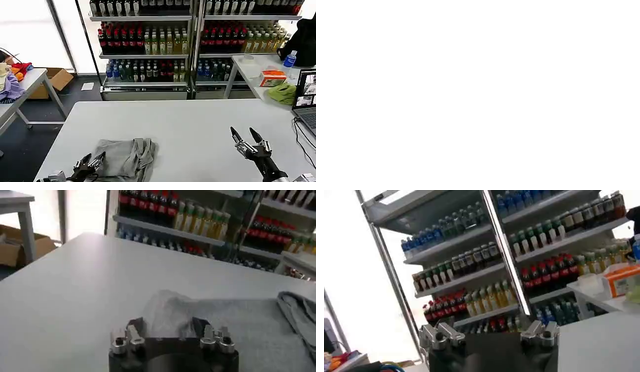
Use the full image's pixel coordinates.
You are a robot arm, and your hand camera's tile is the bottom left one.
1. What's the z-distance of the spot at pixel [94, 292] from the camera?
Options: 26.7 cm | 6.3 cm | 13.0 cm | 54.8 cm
26.7 cm
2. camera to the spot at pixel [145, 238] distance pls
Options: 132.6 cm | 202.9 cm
132.6 cm
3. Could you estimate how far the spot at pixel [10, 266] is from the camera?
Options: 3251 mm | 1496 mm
1496 mm
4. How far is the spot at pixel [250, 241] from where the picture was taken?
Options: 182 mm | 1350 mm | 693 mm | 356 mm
1350 mm
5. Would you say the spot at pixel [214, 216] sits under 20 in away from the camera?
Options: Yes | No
No
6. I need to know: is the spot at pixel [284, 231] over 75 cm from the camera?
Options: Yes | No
Yes
